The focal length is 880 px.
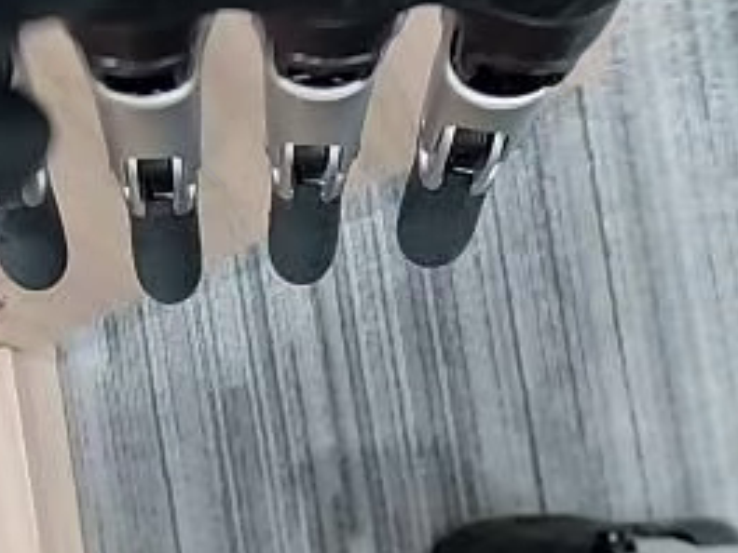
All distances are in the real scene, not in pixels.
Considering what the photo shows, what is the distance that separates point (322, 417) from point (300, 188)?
16.76 inches

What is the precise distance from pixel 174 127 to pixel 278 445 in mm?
468

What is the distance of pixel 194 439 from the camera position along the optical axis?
600mm

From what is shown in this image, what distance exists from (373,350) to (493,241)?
97mm

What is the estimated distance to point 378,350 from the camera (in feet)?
1.98

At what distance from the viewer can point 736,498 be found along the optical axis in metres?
0.56

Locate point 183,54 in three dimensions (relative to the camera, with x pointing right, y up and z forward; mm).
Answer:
(-25, 30, 126)

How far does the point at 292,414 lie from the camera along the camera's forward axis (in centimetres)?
59.8

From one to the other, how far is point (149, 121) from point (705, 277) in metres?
0.50

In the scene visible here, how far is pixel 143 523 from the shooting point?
590 mm

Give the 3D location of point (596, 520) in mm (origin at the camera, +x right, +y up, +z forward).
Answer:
(134, -147, 562)

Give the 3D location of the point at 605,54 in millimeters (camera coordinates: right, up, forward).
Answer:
(132, 125, 625)

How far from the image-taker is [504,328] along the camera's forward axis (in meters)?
0.60

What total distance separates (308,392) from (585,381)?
16.6cm

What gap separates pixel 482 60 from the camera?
0.438ft

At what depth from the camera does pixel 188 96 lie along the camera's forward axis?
0.461ft

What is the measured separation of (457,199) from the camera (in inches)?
6.93

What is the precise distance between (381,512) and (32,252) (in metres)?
0.45
